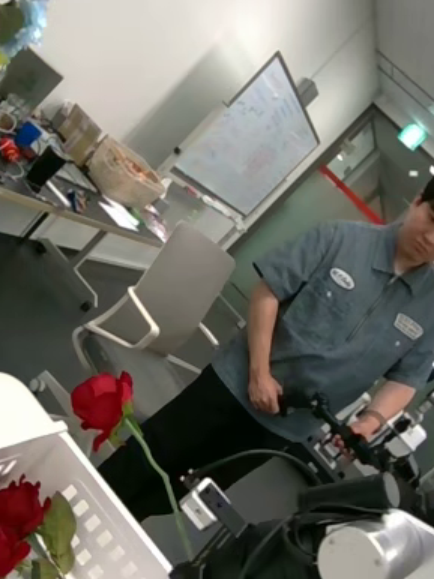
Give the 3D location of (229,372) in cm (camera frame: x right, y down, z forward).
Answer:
(3.4, 24.0, 168.3)

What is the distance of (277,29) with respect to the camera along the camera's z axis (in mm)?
3878

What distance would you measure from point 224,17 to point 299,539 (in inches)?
132.74

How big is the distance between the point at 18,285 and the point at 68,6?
143.8cm

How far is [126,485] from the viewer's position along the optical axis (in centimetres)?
162.7

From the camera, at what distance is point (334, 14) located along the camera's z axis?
13.990ft

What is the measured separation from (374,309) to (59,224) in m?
2.762

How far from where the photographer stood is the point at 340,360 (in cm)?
159.1

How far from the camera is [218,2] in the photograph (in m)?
3.277

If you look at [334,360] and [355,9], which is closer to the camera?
[334,360]

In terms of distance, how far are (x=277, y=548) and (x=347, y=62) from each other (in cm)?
501.5

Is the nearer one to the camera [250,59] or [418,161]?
[250,59]

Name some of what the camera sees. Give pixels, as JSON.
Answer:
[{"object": "rose", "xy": [101, 401]}]

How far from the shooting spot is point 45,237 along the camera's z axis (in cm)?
387.7

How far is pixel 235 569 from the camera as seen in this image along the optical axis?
0.602m

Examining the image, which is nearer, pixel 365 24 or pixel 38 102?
pixel 38 102

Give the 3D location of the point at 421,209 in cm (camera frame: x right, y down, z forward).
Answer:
(51.6, -20.2, 150.4)

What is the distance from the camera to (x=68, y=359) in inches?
118.61
